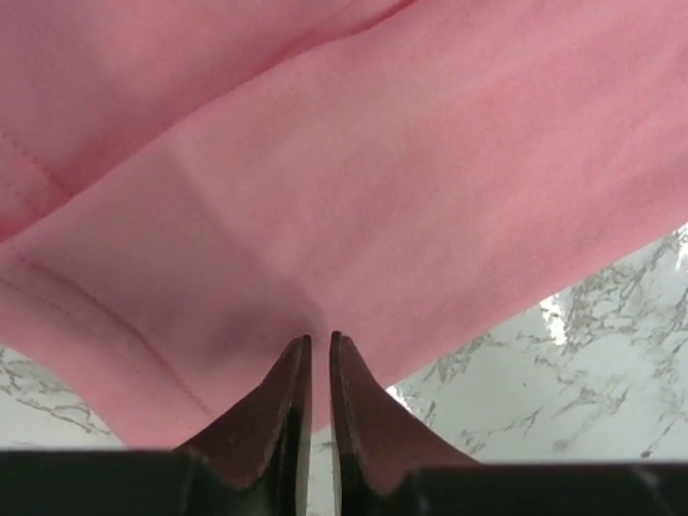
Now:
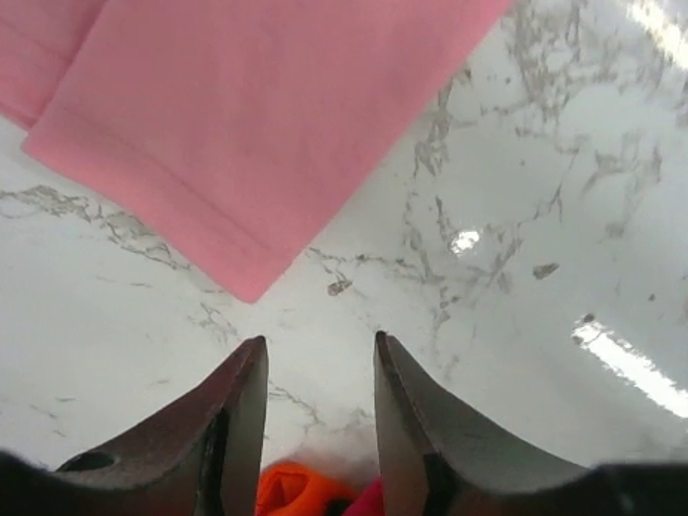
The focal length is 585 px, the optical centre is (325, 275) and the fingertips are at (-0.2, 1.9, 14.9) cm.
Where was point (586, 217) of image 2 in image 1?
[545, 434]
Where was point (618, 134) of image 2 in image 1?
[608, 375]
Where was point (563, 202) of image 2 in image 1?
[536, 420]
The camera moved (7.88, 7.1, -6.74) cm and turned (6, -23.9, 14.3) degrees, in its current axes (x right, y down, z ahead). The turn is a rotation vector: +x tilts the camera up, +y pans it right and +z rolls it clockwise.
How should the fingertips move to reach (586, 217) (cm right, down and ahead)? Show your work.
In image 1: (545, 434)
Lens distortion: small
Corrected for the turn = (545, 434) rotated by (-6, 23.9, -14.3) degrees = (977, 448)
Shift in x = 977 − 586 = 391 px
Pixels from centre = 977 − 325 = 652 px
Depth = (focal length × move right − pixels from centre × move ahead) / shift = (585 × 7.88 − 652 × (-6.74)) / 391 = (4609.8 − (-4394.48)) / 391 = 9004.28 / 391 = 23.0 cm
Right of the camera = (x − centre x) × depth / focal length = (586 − 325) × 23.0 / 585 = 10.3 cm
Down from the camera = (y − centre y) × depth / focal length = (217 − 275) × 23.0 / 585 = -2.3 cm
From the fingertips = (right, down, depth) − fingertips = (10.3, -2.3, 23.0) − (-0.2, 1.9, 14.9) = (10.5, -4.2, 8.1) cm
Would closing now pinch that exact spot? no
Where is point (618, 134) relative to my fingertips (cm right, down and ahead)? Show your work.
In image 1: (608, 375)
Lens distortion: small
Corrected for the turn = (608, 375) rotated by (-6, 23.9, -14.3) degrees = (1063, 349)
Shift in x = 1063 − 618 = 445 px
Pixels from centre = 1063 − 325 = 738 px
Depth = (focal length × move right − pixels from centre × move ahead) / shift = (585 × 7.88 − 738 × (-6.74)) / 445 = (4609.8 − (-4974.12)) / 445 = 9583.92 / 445 = 21.5 cm
Right of the camera = (x − centre x) × depth / focal length = (618 − 325) × 21.5 / 585 = 10.8 cm
Down from the camera = (y − centre y) × depth / focal length = (134 − 275) × 21.5 / 585 = -5.2 cm
From the fingertips = (right, down, depth) − fingertips = (10.8, -5.2, 21.5) − (-0.2, 1.9, 14.9) = (11.0, -7.1, 6.6) cm
Would closing now pinch that exact spot? no
